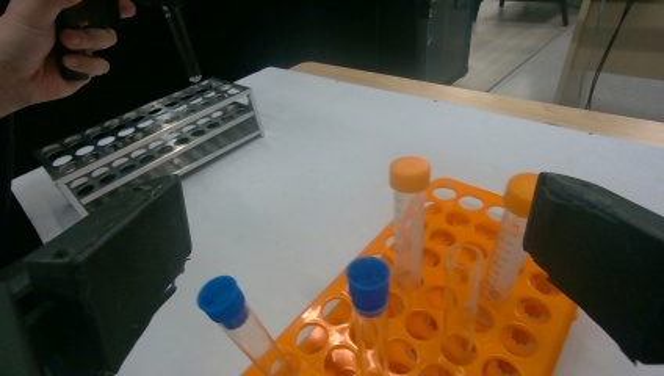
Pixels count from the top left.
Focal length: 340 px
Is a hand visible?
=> Yes, part of a hand is visible at the upper left.
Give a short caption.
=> Tubes and racks on a white table
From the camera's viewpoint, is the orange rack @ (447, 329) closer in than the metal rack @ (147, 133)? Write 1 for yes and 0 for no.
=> 1
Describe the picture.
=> Two dark gripper fingers frame a white table with an orange rack of capped and open tubes, while a hand holds a dark object near a metal rack at the upper left.
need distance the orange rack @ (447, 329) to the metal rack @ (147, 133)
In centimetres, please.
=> 36.7 centimetres.
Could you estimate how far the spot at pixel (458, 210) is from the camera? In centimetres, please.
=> 25.9 centimetres.
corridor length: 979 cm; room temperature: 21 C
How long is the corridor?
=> The corridor is 979 cm long.
